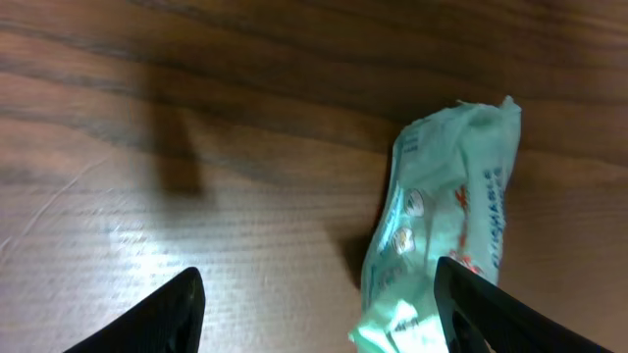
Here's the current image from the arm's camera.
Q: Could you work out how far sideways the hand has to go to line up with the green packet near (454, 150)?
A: right 5.0 centimetres
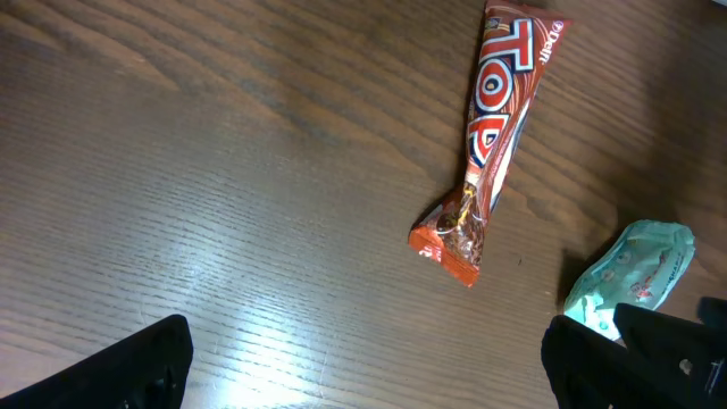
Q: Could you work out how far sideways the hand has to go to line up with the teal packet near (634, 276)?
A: right 19.1 centimetres
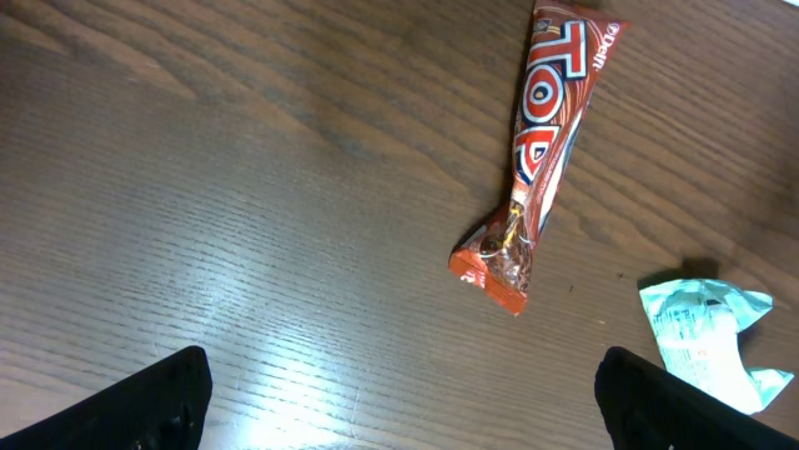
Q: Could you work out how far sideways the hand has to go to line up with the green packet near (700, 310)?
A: right 19.4 centimetres
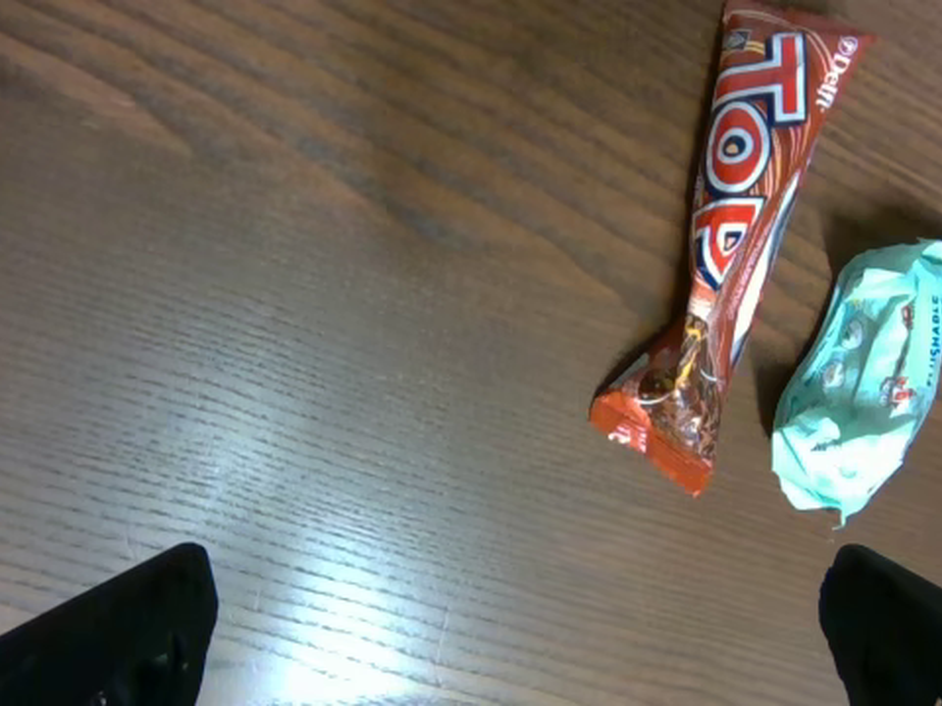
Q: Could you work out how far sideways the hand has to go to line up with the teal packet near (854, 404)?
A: right 12.9 centimetres
